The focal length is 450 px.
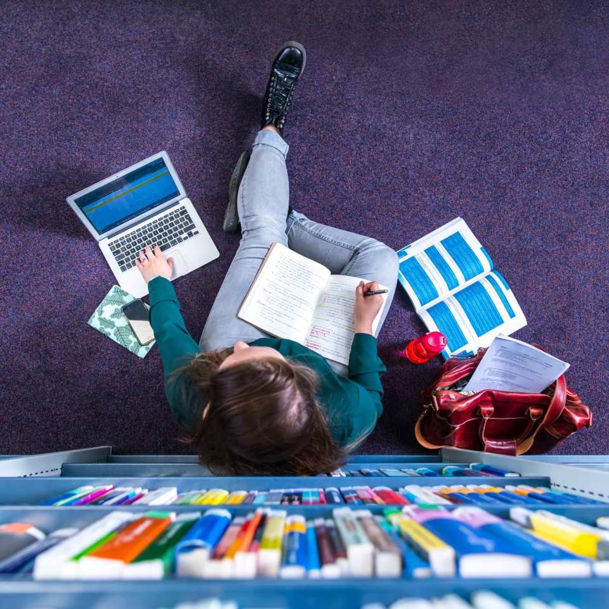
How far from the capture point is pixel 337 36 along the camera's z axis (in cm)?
175

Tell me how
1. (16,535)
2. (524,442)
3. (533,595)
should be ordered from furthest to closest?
(524,442), (16,535), (533,595)

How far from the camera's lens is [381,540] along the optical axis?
58 centimetres

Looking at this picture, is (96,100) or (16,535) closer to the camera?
(16,535)

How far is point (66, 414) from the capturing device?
154 centimetres

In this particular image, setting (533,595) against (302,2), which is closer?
(533,595)

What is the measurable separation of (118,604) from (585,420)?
52.0 inches

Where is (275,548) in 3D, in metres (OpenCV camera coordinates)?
(-0.04, 0.31, 0.56)

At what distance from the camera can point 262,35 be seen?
5.69 feet

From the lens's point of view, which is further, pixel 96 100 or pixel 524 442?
pixel 96 100

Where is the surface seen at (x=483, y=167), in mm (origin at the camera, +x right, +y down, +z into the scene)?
(685, -526, 1727)

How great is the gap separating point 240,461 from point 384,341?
80 cm

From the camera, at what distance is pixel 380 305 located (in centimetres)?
127

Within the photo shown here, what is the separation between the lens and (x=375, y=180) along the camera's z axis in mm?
1704

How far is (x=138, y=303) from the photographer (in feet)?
5.09

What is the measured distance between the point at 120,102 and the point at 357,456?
5.03 ft

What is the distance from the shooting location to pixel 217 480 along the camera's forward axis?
87 centimetres

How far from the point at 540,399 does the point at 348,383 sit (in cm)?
59

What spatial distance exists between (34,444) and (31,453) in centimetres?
3

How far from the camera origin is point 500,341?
1.23 meters

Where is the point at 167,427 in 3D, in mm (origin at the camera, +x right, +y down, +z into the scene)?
(-471, 420, 1542)

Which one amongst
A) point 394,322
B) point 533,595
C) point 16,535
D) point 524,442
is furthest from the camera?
point 394,322

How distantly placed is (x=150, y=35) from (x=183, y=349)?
4.32 feet
